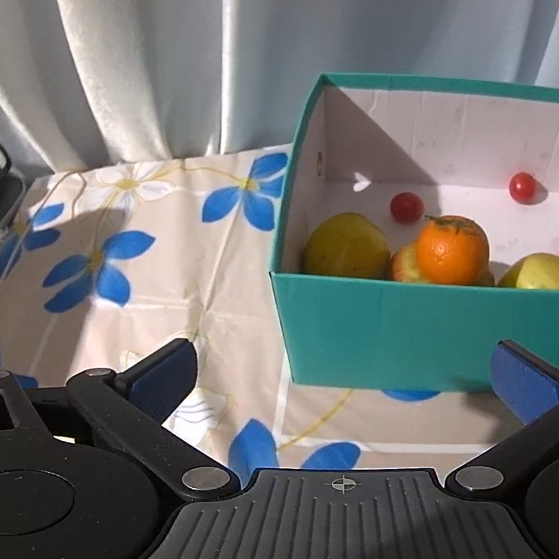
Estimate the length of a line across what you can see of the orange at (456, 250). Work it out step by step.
Real size ≈ 4.0 cm
Opposite edges: (417, 250), (489, 250)
Size in the image = 489 − 417 = 72 px
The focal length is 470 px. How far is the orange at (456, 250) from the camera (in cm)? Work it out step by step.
Distance from the camera = focal length × real size / size in the image = 470 × 4.0 / 72 = 26.1 cm
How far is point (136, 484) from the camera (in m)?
0.06
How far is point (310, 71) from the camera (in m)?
0.41
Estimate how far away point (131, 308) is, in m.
0.32
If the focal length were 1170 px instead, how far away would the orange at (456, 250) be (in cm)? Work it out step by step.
Distance from the camera = focal length × real size / size in the image = 1170 × 4.0 / 72 = 65.0 cm
